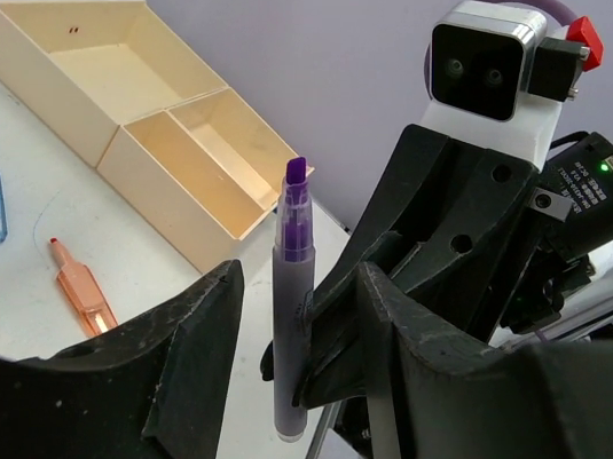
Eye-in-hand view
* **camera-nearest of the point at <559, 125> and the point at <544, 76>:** the point at <544, 76>
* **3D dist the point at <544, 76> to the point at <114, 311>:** 378mm
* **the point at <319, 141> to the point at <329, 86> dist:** 92mm
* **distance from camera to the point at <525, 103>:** 197mm
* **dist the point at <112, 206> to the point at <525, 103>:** 411mm
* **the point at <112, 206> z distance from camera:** 474mm
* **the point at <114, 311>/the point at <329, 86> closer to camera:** the point at <114, 311>
